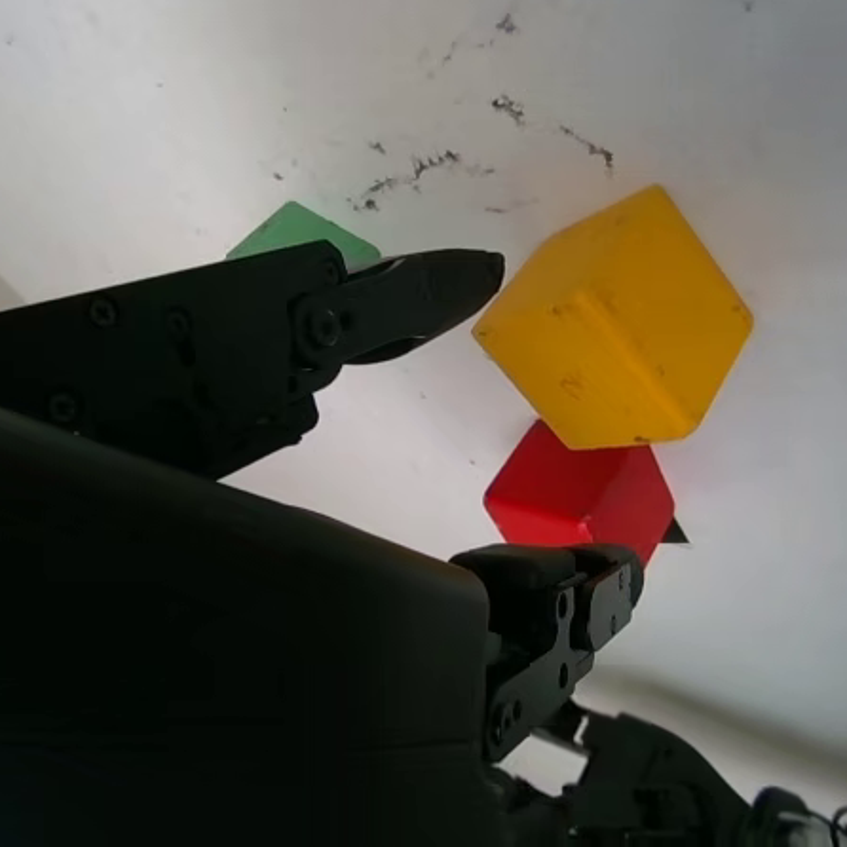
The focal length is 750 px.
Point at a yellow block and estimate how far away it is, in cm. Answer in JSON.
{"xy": [621, 325], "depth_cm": 17.2}
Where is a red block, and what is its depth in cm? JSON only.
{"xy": [553, 496], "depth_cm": 26.3}
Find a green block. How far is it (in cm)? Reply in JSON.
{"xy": [304, 221], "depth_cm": 29.9}
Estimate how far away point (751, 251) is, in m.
0.197
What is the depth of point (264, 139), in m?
0.287
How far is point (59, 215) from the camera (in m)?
0.482
